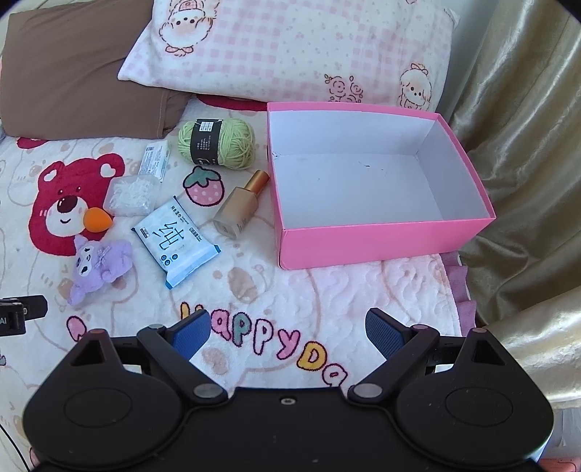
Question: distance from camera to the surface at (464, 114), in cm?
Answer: 52.6

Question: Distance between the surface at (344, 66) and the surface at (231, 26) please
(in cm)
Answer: 21.9

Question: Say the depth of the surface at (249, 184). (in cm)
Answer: 38.1

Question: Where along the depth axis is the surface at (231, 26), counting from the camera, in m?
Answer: 0.334

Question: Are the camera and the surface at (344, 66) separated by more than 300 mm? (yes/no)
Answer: yes

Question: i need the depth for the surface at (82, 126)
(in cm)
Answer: 40.0

